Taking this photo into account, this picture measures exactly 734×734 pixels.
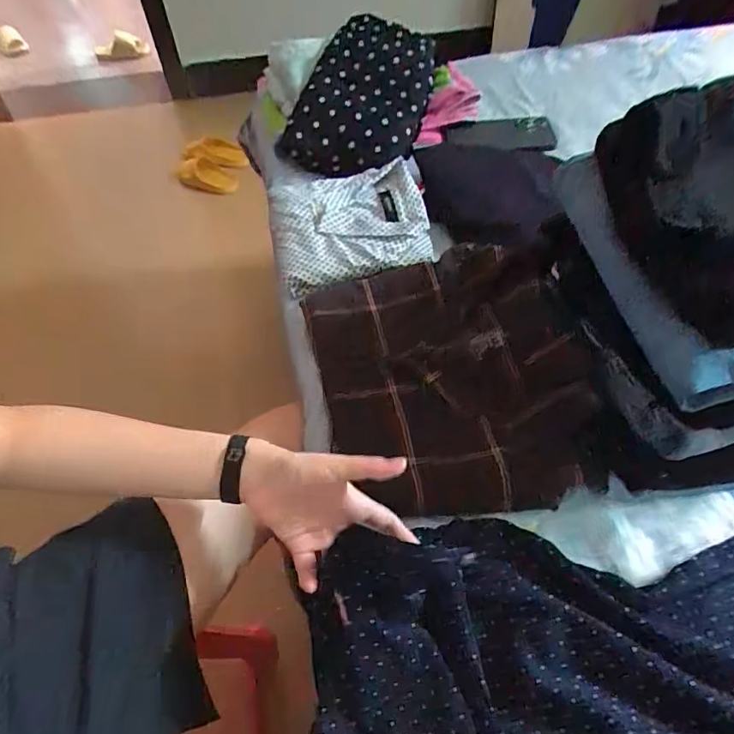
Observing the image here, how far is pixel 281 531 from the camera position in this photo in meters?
0.393

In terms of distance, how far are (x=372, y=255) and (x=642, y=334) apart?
1.029 feet

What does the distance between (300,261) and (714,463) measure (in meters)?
0.481

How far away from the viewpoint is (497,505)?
0.466 meters

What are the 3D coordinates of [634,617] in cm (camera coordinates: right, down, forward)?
(20.7, 19.4, 38.9)

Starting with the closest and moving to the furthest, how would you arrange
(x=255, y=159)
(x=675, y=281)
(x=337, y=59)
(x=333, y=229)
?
(x=675, y=281) < (x=333, y=229) < (x=337, y=59) < (x=255, y=159)

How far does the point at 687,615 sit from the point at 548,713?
132mm

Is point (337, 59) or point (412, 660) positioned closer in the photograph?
point (412, 660)

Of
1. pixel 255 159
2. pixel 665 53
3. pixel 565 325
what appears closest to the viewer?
pixel 565 325

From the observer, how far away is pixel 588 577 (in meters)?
0.409

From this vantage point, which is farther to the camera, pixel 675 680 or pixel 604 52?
pixel 604 52

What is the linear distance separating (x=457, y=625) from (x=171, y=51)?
1.902 meters

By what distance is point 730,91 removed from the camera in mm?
410

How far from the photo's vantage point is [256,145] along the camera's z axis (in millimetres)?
1082

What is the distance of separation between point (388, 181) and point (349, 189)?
54 millimetres

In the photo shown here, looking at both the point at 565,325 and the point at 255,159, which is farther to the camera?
the point at 255,159

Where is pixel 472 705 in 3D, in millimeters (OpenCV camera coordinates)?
(76, 247, 357)

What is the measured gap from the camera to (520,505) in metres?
0.466

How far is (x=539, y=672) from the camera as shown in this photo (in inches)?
14.87

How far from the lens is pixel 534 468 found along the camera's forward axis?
1.566 feet

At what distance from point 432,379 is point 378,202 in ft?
0.973

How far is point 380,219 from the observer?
67.0 cm

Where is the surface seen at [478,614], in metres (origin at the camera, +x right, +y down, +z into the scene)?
(0.090, 0.199, 0.398)
